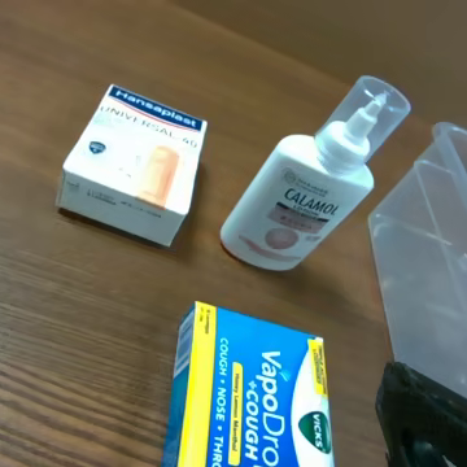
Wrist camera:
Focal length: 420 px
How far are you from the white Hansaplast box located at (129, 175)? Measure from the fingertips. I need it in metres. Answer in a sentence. The white Hansaplast box located at (129, 175) lies roughly 0.182 metres from the fingertips.
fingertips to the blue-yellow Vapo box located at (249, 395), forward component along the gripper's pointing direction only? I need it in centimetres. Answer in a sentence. Only counting the approach direction, the blue-yellow Vapo box located at (249, 395) is forward of the fingertip plane by 7.9 centimetres.
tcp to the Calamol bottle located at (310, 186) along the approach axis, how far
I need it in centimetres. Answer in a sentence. Depth-wise, along the approach, the Calamol bottle located at (310, 186) lies in front of the fingers by 15.6 centimetres.
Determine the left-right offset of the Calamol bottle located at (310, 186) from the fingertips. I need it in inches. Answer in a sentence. Relative to the jaws, the side-to-side position of the Calamol bottle located at (310, 186) is 3.0 inches to the right.
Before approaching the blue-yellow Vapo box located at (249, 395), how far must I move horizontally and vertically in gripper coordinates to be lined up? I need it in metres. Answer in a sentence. The in-plane displacement from the gripper axis to the blue-yellow Vapo box located at (249, 395) amounts to 0.036 metres to the right and 0.088 metres down.
